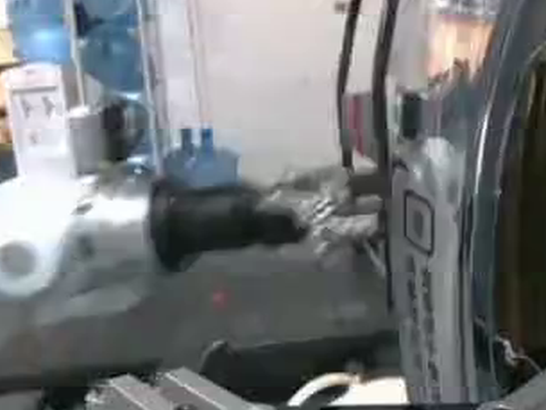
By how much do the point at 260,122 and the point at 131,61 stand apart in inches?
28.85

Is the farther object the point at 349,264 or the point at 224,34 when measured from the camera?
the point at 224,34

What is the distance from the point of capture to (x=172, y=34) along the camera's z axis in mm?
3159

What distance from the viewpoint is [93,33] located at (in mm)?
2809

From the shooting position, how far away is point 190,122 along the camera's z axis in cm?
323.3

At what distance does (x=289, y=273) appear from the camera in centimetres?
147.7

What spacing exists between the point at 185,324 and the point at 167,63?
2.235 m

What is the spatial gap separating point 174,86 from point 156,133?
0.293 m

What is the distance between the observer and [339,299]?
125.3 cm

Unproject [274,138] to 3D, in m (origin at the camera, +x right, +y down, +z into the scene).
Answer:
(0.018, -0.362, 3.225)

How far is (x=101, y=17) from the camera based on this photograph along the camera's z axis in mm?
2800

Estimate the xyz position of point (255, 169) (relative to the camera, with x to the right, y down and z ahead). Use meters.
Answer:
(-0.090, -0.197, 3.257)

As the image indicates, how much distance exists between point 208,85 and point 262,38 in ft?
1.248

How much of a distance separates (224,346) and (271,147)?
2.217m

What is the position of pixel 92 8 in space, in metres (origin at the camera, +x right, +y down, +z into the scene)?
(-0.825, -0.906, 2.782)

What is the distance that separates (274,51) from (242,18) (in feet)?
0.775

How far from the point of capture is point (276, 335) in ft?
3.658

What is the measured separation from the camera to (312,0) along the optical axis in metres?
3.097

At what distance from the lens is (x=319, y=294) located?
4.279 feet
